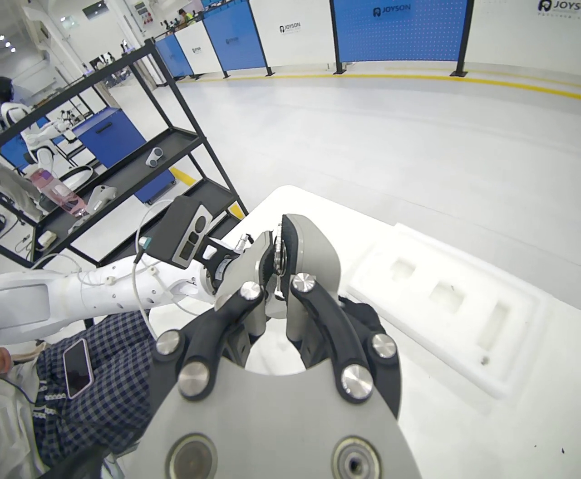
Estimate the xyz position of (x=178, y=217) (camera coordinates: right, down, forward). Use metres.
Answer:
(-0.102, -0.014, 0.208)

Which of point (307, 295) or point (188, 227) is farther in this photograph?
point (188, 227)

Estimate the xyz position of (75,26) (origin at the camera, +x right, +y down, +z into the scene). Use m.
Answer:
(-4.476, -4.426, 3.995)

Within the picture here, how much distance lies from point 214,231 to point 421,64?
323.2 centimetres

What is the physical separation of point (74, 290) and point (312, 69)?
4.38 meters

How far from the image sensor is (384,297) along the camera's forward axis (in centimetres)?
42.4

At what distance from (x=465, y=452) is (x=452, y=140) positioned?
1952 millimetres

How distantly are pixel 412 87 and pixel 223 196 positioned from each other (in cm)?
251.1

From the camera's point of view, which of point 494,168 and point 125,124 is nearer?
point 494,168

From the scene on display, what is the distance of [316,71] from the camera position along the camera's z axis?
11.296 ft

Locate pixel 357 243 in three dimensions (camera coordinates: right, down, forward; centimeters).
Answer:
(18.6, 3.2, 54.8)

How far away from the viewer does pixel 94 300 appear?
0.31 m

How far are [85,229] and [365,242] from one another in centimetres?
96.8

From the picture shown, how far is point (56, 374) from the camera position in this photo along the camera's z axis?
56.6 centimetres

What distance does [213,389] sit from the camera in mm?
57

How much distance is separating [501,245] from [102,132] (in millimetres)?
2778

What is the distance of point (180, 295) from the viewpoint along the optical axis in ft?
1.09

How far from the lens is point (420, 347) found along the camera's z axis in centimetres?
38.4

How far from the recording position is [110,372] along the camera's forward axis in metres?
0.55

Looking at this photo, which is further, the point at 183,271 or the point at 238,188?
the point at 238,188

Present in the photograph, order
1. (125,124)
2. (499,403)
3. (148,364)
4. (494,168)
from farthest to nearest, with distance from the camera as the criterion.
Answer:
(125,124) > (494,168) > (148,364) > (499,403)

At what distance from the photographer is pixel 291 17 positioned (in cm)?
300.2

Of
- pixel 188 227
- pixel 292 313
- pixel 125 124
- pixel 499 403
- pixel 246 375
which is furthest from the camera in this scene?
pixel 125 124
